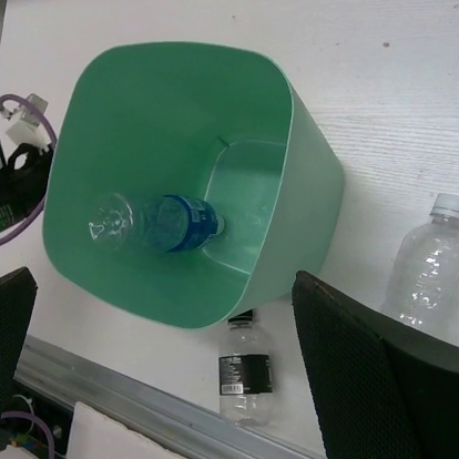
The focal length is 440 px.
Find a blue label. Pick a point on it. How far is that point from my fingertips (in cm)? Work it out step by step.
Where the fingertips would meet: pixel (162, 274), depth ~ 14.9 cm
Blue label: pixel (204, 224), depth ~ 49.4 cm
Forward = object depth - fingertip depth = 49.4 - 14.9 = 34.5 cm
Right of the fingertips ~ 3.3 cm
Down from the fingertips ~ -1.9 cm
Total distance = sqrt(forward**2 + right**2 + down**2) = sqrt(34.5**2 + 3.3**2 + (-1.9)**2) = 34.7 cm
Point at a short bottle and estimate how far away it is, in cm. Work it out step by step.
Location: (245, 369)
Opposite edges: (218, 369), (269, 367)
Size in pixels = sqrt((269 - 218)**2 + (369 - 367)**2) = 51 px
True size ~ 5.9 cm
Depth = focal length * true size / size in pixels = 440 * 5.9 / 51 = 50.9 cm
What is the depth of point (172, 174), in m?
0.525
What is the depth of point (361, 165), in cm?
49.6
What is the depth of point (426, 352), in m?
0.080
